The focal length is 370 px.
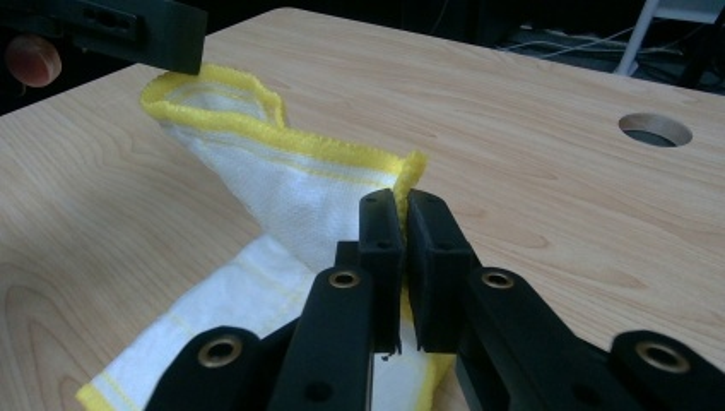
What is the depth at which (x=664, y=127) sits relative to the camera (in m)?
0.31

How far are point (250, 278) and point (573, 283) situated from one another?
0.18m

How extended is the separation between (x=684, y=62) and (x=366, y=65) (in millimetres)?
1797

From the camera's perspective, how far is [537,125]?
314mm

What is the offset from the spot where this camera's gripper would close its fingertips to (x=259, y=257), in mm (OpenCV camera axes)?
(-68, 24, 102)

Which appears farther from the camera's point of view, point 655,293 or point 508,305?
point 655,293

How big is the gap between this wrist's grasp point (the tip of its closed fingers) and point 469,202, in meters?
0.15

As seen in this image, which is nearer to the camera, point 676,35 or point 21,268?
point 21,268

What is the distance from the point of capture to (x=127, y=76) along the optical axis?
1.497 ft

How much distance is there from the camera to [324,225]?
0.11 metres

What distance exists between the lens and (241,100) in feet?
0.40

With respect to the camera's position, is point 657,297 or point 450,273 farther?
point 657,297

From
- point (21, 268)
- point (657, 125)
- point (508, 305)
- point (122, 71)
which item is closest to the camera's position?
point (508, 305)

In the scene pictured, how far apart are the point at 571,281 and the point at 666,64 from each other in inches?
74.02

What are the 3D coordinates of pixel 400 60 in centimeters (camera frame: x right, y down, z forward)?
(4.5, -16.6, 42.7)

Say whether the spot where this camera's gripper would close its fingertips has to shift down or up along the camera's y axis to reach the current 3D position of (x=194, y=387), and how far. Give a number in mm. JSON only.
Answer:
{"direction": "down", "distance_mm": 17}

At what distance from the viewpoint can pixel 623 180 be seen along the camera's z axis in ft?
0.84

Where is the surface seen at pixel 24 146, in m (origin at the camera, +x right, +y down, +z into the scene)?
(-0.323, -0.056, 0.354)

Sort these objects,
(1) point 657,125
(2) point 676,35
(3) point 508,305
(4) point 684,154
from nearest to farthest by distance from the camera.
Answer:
(3) point 508,305
(4) point 684,154
(1) point 657,125
(2) point 676,35

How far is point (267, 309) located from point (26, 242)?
19.9 centimetres

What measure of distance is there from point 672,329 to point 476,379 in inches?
6.94

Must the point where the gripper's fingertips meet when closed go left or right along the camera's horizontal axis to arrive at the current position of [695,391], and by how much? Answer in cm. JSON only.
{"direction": "right", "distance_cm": 3.3}

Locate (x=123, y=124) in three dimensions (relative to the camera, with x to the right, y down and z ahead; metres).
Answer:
(-0.239, -0.081, 0.371)

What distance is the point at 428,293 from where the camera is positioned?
74 mm

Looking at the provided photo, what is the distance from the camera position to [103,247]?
25.0 cm

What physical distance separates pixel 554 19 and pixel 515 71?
1.80m

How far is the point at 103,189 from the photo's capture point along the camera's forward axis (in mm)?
297
